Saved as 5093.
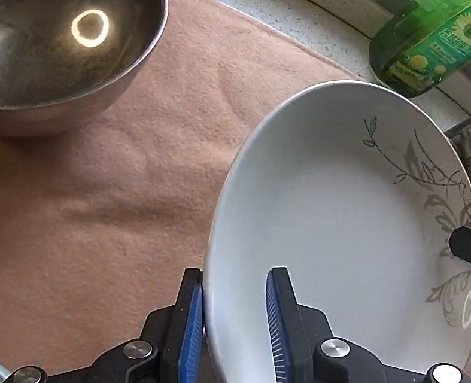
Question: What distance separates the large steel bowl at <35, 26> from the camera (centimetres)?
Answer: 18.3 centimetres.

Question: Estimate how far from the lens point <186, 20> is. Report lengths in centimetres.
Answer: It's about 27.8 centimetres away.

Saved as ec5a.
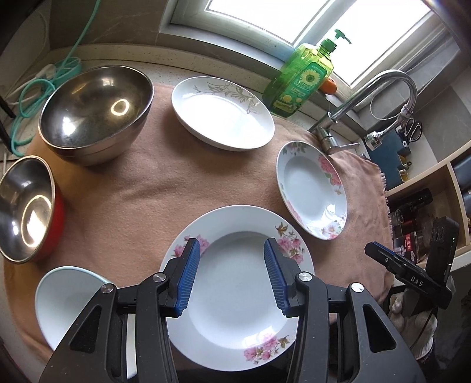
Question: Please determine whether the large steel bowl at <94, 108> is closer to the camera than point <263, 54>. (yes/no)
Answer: Yes.

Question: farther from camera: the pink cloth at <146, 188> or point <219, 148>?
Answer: Looks like point <219, 148>.

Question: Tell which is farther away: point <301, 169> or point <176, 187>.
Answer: Point <301, 169> is the farther one.

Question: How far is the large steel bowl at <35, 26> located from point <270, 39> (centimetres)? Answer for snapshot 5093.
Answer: 20.6 centimetres or so.

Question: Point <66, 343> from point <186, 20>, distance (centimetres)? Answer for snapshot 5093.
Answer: Best guess: 25.3 centimetres.

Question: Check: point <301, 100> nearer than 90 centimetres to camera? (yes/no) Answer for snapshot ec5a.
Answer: Yes.

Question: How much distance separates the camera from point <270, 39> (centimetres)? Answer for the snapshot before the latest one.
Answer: That's 31.5 centimetres.

